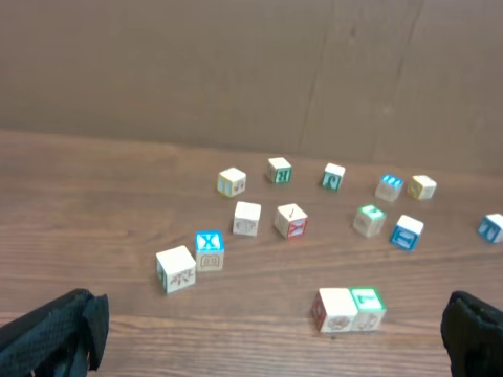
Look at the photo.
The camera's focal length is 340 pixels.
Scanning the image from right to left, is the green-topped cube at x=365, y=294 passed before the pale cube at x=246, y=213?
yes
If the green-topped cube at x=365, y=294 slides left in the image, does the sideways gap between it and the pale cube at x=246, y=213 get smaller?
yes
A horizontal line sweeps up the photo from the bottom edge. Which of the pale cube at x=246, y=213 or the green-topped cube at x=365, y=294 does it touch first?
the green-topped cube
